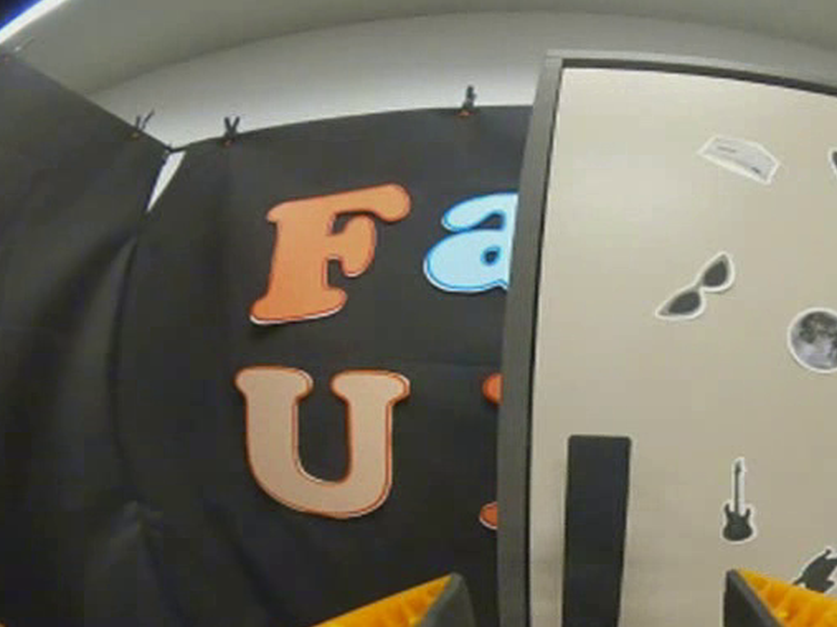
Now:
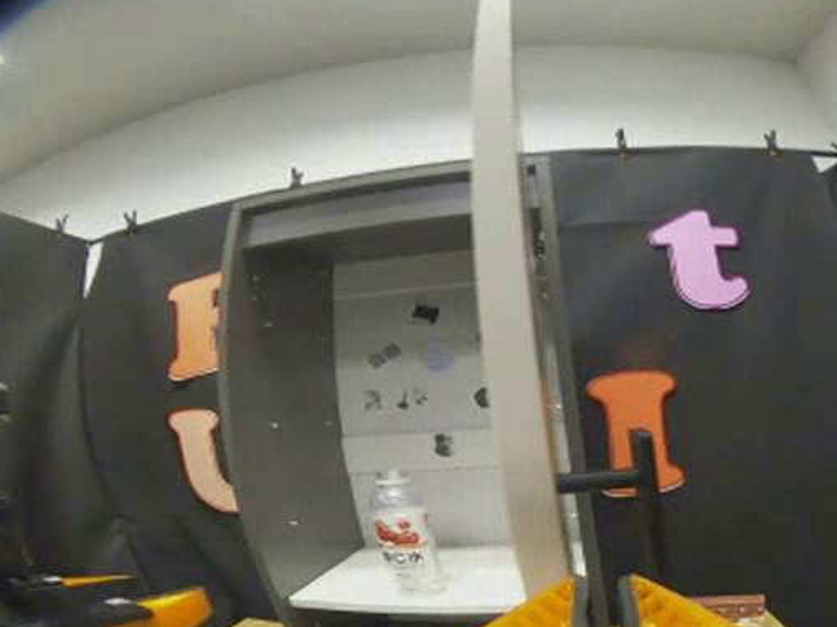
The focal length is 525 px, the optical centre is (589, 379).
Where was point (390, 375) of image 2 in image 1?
hidden
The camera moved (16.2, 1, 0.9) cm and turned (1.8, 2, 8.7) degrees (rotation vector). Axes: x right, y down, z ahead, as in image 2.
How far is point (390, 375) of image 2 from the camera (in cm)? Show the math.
Same point in image 1: hidden, so can't triangulate
Depth ≈ 45.3 cm
